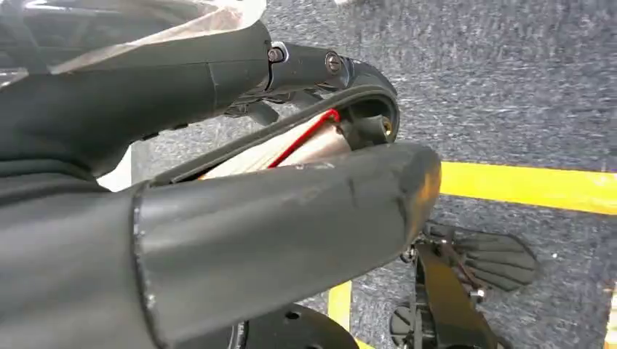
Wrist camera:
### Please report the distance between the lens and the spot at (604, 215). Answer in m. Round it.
0.45 m.

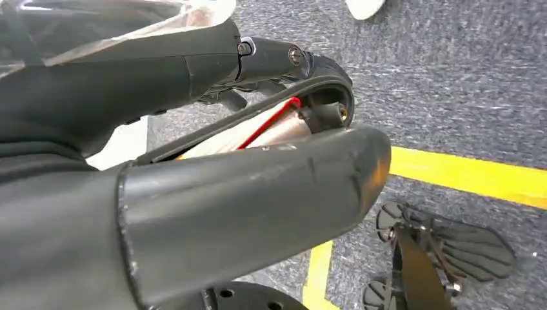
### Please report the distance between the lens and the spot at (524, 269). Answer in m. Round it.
0.46 m.

